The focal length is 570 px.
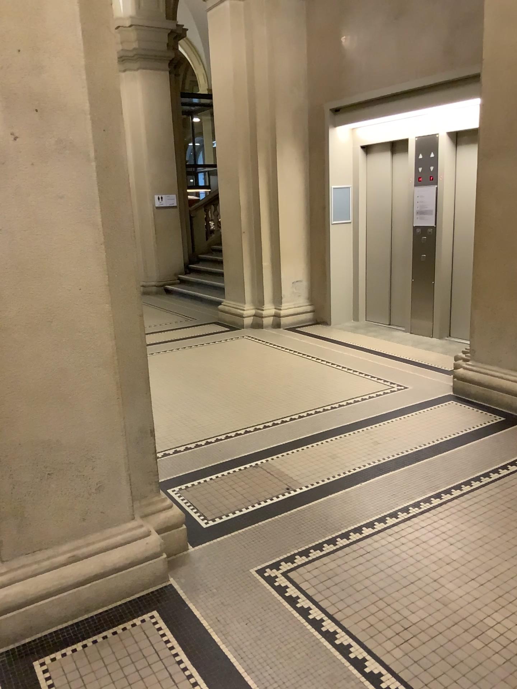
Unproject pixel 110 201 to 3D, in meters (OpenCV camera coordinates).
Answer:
(-0.59, -0.55, 2.31)

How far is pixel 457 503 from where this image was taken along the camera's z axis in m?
2.99

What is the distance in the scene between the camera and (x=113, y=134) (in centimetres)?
231

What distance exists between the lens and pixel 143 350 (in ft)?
8.25

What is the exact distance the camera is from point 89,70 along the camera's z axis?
7.21 feet

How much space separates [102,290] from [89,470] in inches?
29.0

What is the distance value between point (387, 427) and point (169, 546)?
1968 mm

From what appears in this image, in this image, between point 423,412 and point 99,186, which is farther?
point 423,412

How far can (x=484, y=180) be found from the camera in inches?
167

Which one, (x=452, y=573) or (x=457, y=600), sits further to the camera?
(x=452, y=573)

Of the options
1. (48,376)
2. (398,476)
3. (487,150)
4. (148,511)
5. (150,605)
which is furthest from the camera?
(487,150)

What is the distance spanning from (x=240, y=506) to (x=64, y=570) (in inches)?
41.2

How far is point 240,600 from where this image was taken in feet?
7.68

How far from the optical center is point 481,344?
14.5 feet

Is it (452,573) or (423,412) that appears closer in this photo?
(452,573)

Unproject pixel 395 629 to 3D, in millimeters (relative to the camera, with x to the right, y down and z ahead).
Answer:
(517, 1095, 2139)

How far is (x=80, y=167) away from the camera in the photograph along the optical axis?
216 centimetres

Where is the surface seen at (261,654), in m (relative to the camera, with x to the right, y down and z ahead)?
(0.01, 1.14, 2.06)

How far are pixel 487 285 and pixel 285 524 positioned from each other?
2.53m

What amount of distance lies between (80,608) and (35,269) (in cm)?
136

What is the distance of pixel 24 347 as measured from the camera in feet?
6.91

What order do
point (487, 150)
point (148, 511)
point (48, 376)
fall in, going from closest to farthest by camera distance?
point (48, 376)
point (148, 511)
point (487, 150)

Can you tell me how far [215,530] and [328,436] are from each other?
135 centimetres
